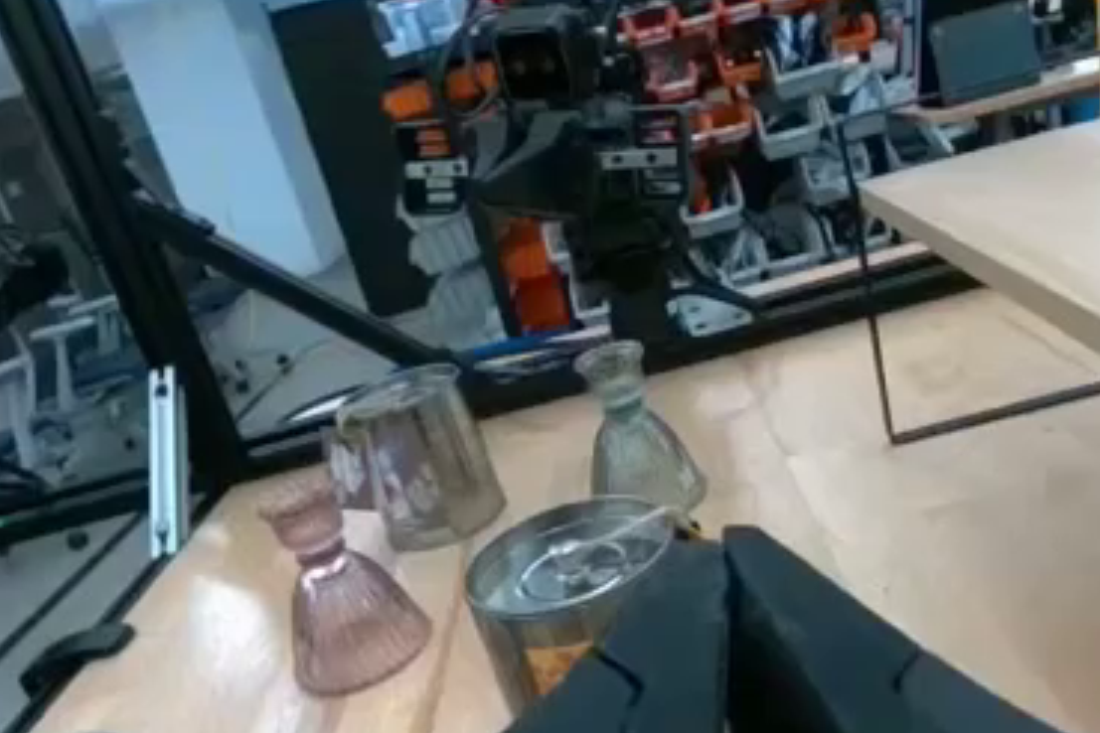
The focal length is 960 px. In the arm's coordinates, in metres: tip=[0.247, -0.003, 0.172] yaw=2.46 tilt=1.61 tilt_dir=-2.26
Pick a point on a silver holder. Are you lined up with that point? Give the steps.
Silver holder: pixel (570, 591)
Going straight down, the gripper lands: below the image
Gap right in the image ≈ -0.056 m
Gap up in the image ≈ 0.180 m
Image right, in the arm's axes = (cos(yaw), sin(yaw)) = (cos(2.46), sin(2.46)) = (-0.777, 0.630)
Image up, in the arm's axes = (-sin(yaw), cos(yaw)) = (-0.630, -0.777)
Move = gap right × image right + gap up × image up = -0.056 × (-0.777, 0.630) + 0.180 × (-0.630, -0.777) = (-0.070, -0.175) m
Goal = tip + move = (0.247, -0.003) + (-0.070, -0.175) = (0.177, -0.178) m
Length of the move = √((-0.070)² + (-0.175)²) = 0.188 m
Lined up (within 0.02 m)? 0.188 ≥ 0.02, so no
